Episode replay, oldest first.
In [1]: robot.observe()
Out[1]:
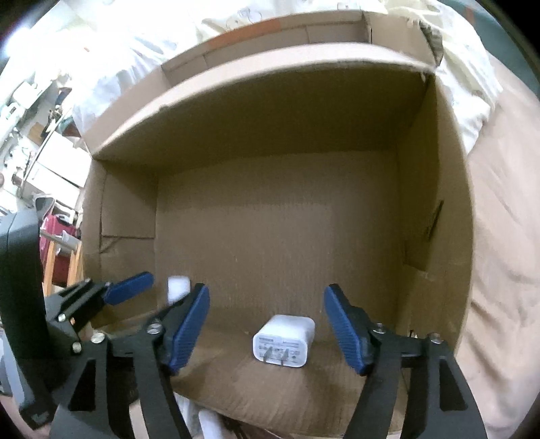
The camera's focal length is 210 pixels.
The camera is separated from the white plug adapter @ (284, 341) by 0.14 meters.
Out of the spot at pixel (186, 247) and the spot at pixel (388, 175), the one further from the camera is the spot at pixel (186, 247).
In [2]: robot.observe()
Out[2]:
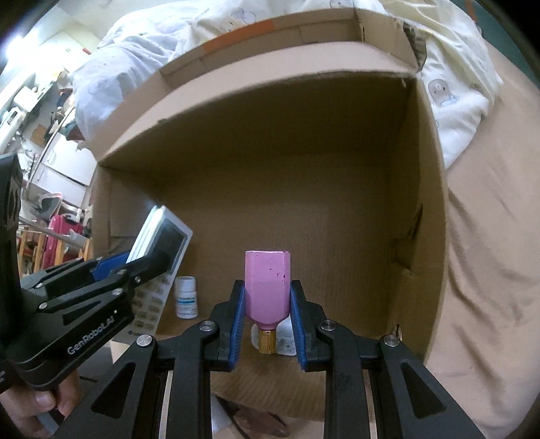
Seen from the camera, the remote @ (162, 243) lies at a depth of 0.15 meters.
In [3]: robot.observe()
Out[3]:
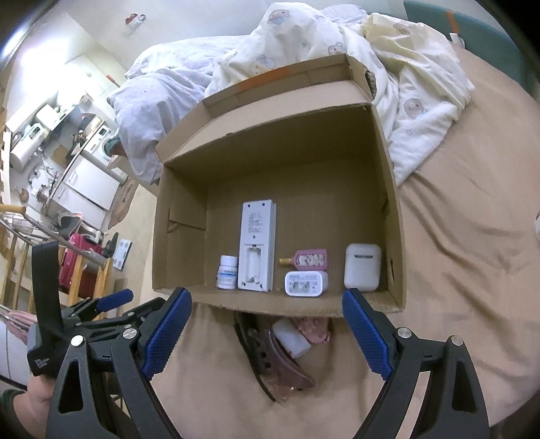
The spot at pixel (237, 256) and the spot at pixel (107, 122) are 3.33 meters apart.
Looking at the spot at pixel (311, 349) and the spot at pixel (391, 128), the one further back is the spot at pixel (391, 128).
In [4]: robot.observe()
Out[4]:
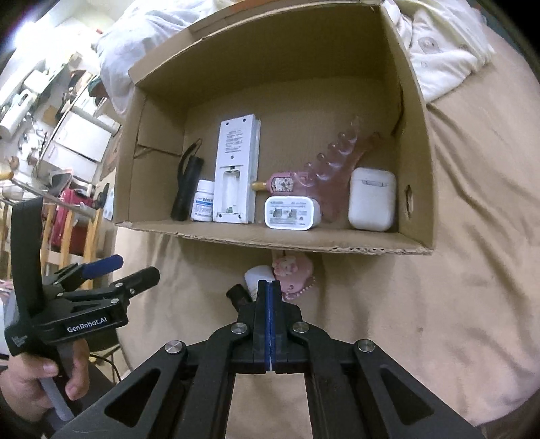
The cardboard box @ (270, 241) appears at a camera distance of 0.12 meters.
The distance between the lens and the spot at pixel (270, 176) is 0.21 meters.
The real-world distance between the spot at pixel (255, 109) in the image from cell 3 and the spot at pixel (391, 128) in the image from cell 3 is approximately 0.21 meters.
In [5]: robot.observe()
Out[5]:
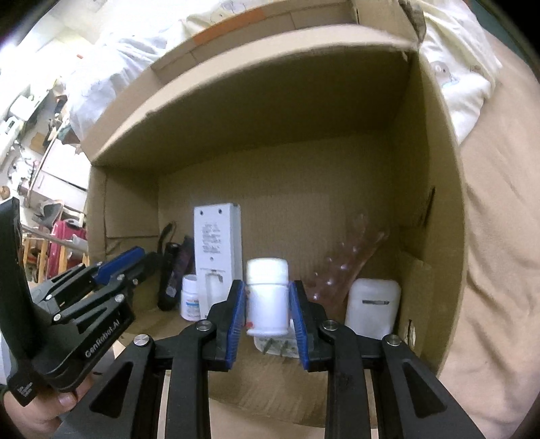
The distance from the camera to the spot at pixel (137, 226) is 0.21 meters.
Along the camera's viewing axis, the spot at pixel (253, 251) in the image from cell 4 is 0.21 meters out.
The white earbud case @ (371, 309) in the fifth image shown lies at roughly 0.13 meters from the camera.
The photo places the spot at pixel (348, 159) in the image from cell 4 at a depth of 0.17 meters.
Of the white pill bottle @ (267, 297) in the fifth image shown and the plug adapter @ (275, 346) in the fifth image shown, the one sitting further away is the plug adapter.
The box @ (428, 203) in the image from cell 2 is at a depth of 0.07 meters.
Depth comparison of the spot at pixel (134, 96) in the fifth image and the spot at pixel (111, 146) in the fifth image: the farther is the spot at pixel (134, 96) in the fifth image.
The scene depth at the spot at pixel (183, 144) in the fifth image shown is 0.16 meters.
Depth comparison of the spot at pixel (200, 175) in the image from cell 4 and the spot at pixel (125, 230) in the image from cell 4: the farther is the spot at pixel (125, 230) in the image from cell 4.
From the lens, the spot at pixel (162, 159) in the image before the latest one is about 0.24 meters away.
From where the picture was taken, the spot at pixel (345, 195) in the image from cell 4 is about 0.18 meters away.
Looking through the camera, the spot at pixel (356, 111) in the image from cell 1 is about 0.10 meters away.
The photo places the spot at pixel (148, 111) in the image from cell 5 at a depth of 0.10 meters.
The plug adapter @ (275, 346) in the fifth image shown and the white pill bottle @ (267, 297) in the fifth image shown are 0.07 meters apart.
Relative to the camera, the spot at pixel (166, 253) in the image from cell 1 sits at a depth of 0.23 meters.
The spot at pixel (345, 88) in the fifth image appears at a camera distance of 0.09 meters.
